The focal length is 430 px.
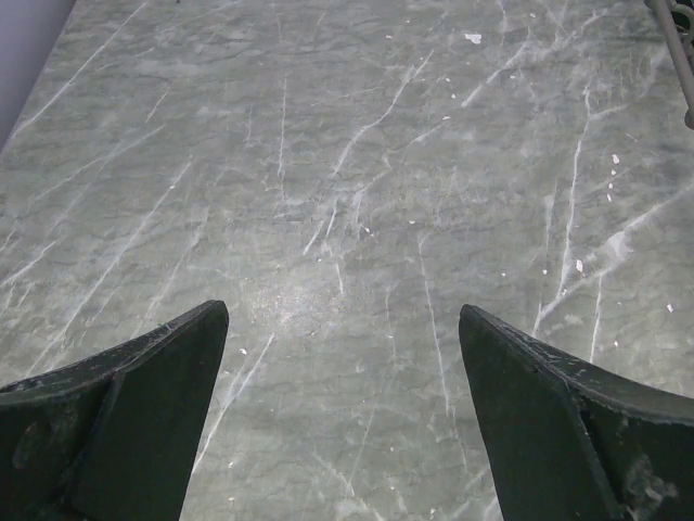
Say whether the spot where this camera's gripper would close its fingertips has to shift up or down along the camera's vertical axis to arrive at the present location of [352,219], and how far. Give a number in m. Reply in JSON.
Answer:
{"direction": "up", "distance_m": 0.045}

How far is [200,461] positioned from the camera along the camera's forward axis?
201mm

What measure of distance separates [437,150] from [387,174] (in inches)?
1.46

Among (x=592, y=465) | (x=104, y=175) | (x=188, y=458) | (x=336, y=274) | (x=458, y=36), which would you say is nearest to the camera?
(x=592, y=465)

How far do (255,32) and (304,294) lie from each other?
0.726 feet

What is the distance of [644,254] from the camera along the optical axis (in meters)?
0.236

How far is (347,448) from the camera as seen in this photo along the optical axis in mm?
201

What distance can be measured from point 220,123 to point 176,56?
3.13 inches

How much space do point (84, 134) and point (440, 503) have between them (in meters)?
0.313

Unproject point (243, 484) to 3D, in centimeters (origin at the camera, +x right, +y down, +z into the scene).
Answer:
(-4.8, 10.3, 19.6)

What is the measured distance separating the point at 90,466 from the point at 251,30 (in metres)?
0.333

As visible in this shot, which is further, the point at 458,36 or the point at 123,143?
the point at 458,36

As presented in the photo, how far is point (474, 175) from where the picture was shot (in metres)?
0.262

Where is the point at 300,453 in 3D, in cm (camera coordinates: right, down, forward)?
(-2.1, 9.0, 20.0)

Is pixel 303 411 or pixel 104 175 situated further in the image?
pixel 104 175

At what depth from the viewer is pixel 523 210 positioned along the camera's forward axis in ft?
0.823

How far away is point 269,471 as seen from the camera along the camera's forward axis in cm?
19.8

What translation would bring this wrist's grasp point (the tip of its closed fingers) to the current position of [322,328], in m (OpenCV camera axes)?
(-0.014, 0.016, 0.076)

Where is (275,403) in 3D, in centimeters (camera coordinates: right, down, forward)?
(-3.5, 6.9, 21.0)

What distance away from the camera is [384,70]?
303 mm

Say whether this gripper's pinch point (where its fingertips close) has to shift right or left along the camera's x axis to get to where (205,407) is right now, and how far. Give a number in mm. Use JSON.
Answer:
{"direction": "left", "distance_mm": 45}

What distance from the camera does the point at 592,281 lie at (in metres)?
0.231

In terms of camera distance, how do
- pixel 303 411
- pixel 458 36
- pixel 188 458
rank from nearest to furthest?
pixel 188 458, pixel 303 411, pixel 458 36

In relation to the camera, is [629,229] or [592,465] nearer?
[592,465]

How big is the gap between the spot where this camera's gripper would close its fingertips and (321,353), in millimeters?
77

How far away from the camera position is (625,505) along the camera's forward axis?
0.060 meters

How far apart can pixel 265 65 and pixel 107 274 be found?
182 mm
